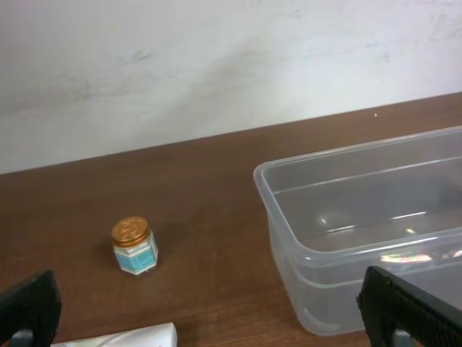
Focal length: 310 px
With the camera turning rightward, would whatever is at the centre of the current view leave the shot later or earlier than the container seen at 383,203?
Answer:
Earlier
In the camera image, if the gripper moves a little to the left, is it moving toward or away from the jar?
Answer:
Toward
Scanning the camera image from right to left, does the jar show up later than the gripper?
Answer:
Yes
